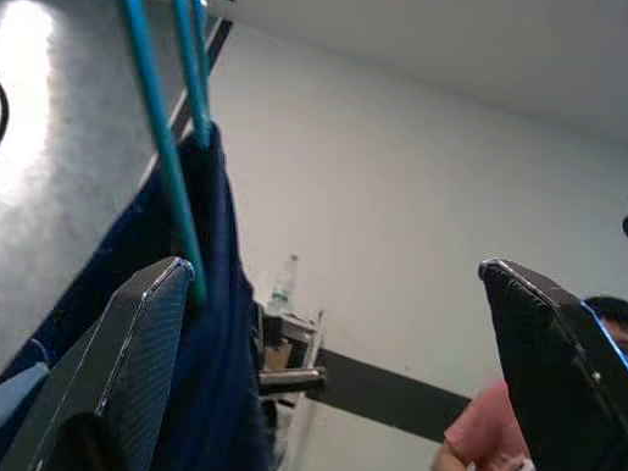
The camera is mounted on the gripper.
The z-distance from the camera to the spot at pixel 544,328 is 3 inches.
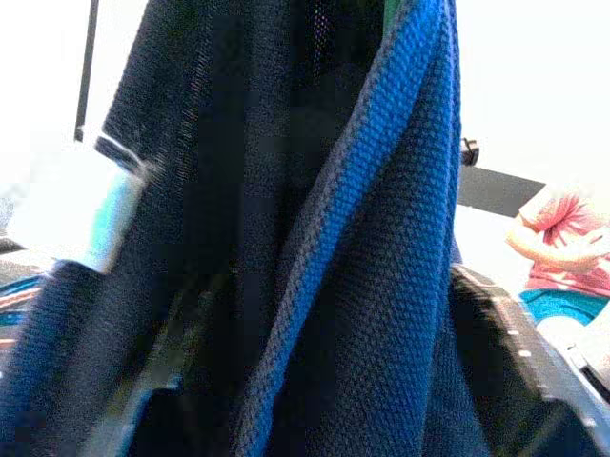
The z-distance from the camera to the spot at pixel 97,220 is 3 inches.
